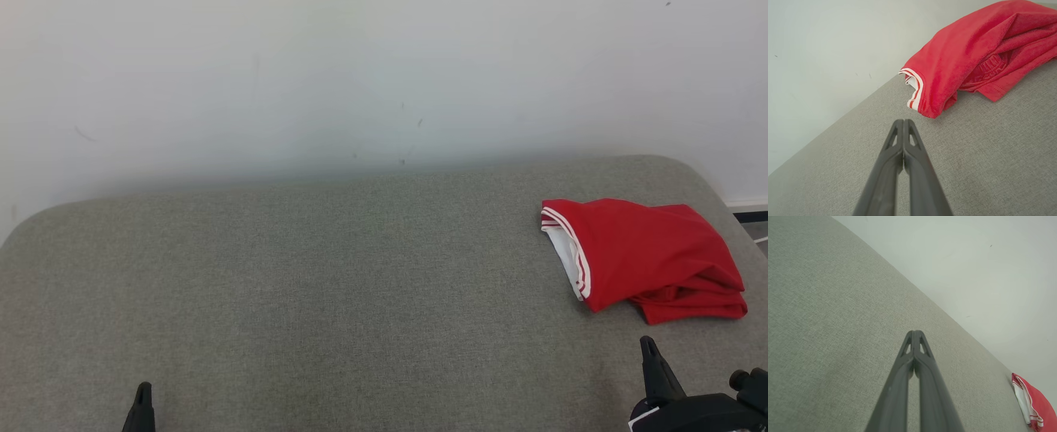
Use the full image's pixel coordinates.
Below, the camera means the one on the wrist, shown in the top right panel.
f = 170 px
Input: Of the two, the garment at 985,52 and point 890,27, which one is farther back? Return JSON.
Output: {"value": "point 890,27"}
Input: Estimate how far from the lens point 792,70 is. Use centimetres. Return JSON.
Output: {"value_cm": 54.4}
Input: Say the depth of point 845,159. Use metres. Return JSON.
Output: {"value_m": 0.307}
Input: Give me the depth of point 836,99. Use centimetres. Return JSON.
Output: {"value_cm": 62.9}
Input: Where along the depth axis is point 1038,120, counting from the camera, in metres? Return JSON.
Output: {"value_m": 0.171}
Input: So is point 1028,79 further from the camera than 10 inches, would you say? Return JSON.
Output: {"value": false}
